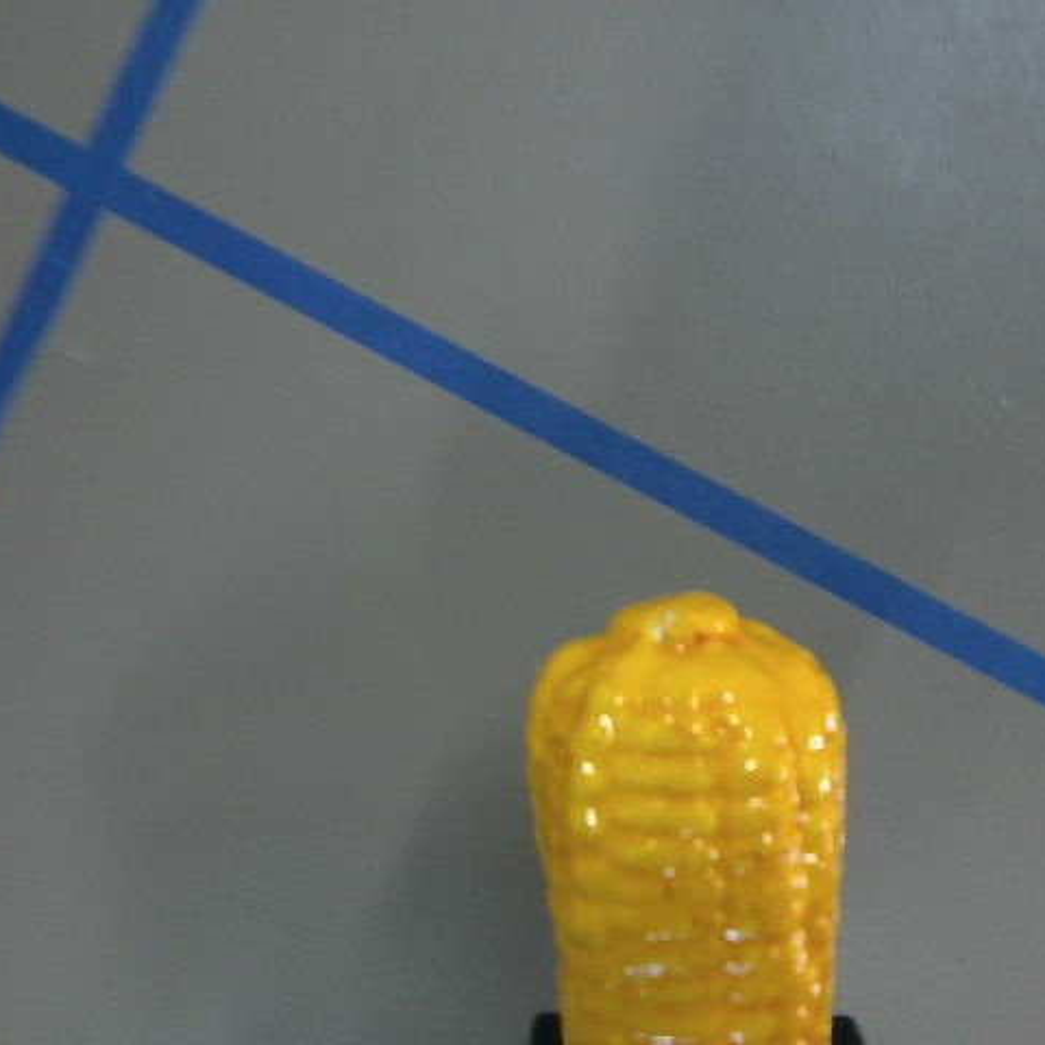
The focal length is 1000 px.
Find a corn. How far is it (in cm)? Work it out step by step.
Location: (684, 730)
Edge pixels: (536, 818), (843, 818)
Apparent span = 843 − 536 = 307 px
Physical span ≈ 4.8 cm
Distance from the camera = focal length × physical span ÷ apparent span = 1000 × 4.8 ÷ 307 = 15.6 cm
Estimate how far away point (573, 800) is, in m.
0.153
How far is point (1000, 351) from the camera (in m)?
0.223
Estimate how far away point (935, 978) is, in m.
0.232
